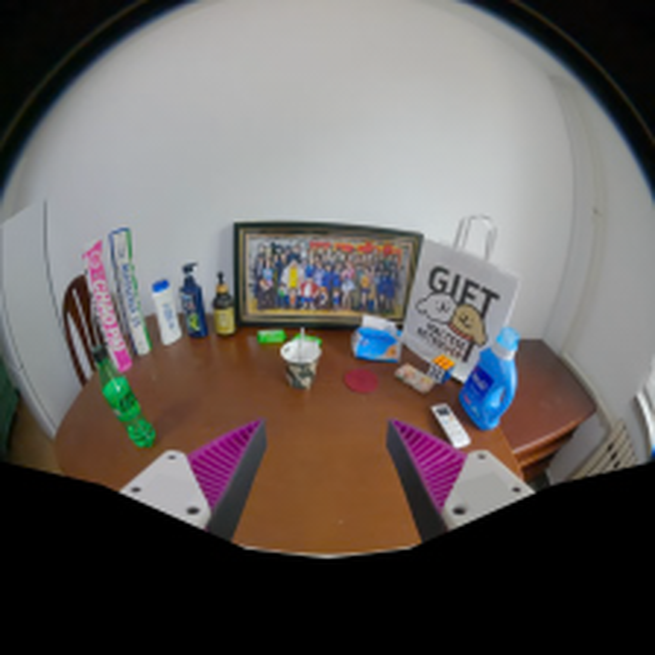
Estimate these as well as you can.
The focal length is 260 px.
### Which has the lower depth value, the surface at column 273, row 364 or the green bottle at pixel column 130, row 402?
The green bottle at pixel column 130, row 402.

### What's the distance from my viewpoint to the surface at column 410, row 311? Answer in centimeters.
77.5 centimeters.

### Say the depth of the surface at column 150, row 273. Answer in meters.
0.797 meters.

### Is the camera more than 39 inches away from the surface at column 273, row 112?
No.

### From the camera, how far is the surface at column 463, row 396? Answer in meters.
0.586 meters.

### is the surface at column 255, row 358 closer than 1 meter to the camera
Yes.

